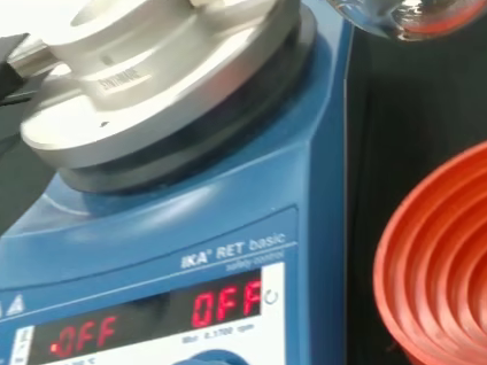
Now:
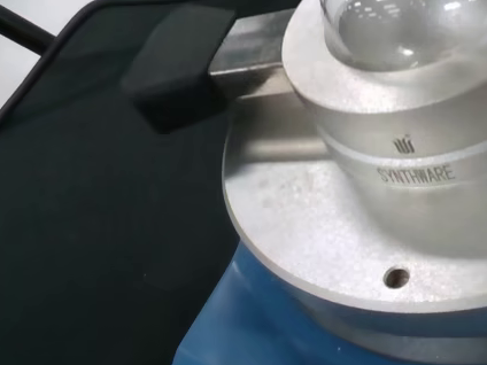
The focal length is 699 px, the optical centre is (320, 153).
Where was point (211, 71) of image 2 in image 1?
[9, 60]
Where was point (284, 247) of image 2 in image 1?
[49, 136]
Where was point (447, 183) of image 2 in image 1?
[137, 80]
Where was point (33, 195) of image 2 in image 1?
out of view
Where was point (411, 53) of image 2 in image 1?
[103, 7]
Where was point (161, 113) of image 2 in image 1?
out of view
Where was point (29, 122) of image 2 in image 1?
out of view
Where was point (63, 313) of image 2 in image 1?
out of view
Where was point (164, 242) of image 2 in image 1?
hidden
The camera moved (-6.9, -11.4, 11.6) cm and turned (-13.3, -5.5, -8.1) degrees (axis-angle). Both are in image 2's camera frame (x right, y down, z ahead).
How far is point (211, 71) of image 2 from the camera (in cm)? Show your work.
Same point in image 1: (9, 60)
Lens distortion: small
With the camera's turn undone = (9, 60) rotated by (13.3, 5.5, 8.1) degrees = (97, -147)
Parallax in y = -147 - 71 = -218 px
Pixels from centre = -147 - 153 = -300 px
Depth = (focal length · move down - pixels from centre · move ahead) / parallax = (699 · (-11.4) - (-300) · 11.6) / (-218) = (-7968.6 - (-3480)) / (-218) = -4488.6 / (-218) = 20.6 cm
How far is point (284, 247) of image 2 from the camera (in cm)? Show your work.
Same point in image 1: (49, 136)
Lens distortion: small
With the camera's turn undone = (49, 136) rotated by (13.3, 5.5, 8.1) degrees = (131, -61)
Parallax in y = -61 - 247 = -308 px
Pixels from centre = -61 - 153 = -214 px
Depth = (focal length · move down - pixels from centre · move ahead) / parallax = (699 · (-11.4) - (-214) · 11.6) / (-308) = (-7968.6 - (-2482.4)) / (-308) = -5486.2 / (-308) = 17.8 cm
